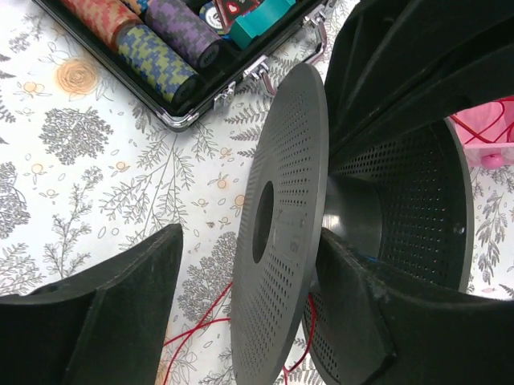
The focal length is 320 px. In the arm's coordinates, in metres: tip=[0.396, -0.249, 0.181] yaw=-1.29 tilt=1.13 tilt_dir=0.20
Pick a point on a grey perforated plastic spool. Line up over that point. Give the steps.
Grey perforated plastic spool: at (290, 230)
Where the gripper would land: (221, 253)
Gap right in the image ~ 0.018 m
Gap up in the image ~ 0.000 m
Image right, in the arm's axes = (cos(yaw), sin(yaw)) = (cos(-1.29), sin(-1.29)) = (0.277, -0.961)
Image up, in the arm's axes = (-sin(yaw), cos(yaw)) = (0.961, 0.277)
Move = gap right * image right + gap up * image up = 0.018 * (0.277, -0.961) + 0.000 * (0.961, 0.277) = (0.005, -0.017) m
New position = tip + move = (0.396, -0.249) + (0.005, -0.017) = (0.401, -0.266) m
Length of the move = sqrt(0.005**2 + (-0.017)**2) = 0.018 m
Already lined up (within 0.02 m)? 0.018 < 0.02, so yes
